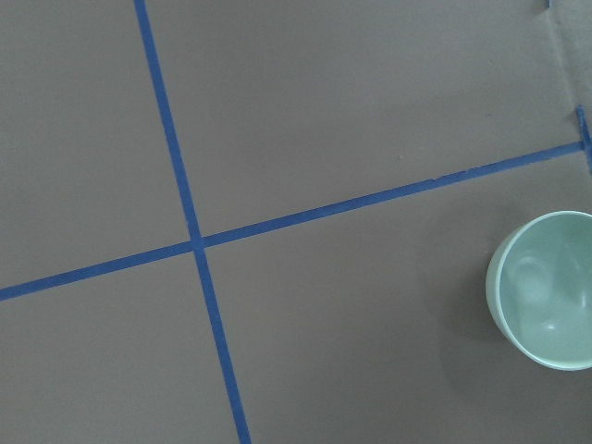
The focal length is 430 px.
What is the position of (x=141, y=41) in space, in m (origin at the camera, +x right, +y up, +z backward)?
(-0.141, 0.167, -0.392)

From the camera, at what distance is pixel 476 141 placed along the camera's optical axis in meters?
0.424

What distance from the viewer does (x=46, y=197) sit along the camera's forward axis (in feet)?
1.227

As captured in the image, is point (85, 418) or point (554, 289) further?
point (554, 289)

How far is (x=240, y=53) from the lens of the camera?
0.402 m

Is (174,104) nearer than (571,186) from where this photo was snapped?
Yes

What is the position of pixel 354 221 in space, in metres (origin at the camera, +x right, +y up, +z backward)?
(0.055, 0.003, -0.405)

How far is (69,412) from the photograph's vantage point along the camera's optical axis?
0.365 m

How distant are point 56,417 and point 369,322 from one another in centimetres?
28.4

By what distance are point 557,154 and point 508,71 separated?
9.7 cm

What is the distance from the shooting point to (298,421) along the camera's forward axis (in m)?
0.388

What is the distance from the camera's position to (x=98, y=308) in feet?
1.225

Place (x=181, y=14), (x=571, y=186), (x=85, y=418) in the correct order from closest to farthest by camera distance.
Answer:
1. (x=85, y=418)
2. (x=181, y=14)
3. (x=571, y=186)

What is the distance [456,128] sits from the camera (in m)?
0.423

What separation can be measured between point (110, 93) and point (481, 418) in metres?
0.457

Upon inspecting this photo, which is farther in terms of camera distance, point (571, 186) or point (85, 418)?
point (571, 186)

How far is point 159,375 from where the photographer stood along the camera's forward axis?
37.6 cm

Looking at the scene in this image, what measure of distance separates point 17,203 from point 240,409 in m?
0.265

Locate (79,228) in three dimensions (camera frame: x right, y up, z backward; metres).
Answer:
(-0.190, -0.003, -0.376)

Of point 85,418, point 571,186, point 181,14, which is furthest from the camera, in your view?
point 571,186

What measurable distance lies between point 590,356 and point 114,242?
425 millimetres

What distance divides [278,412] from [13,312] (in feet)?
0.804

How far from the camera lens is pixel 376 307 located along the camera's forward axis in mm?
402
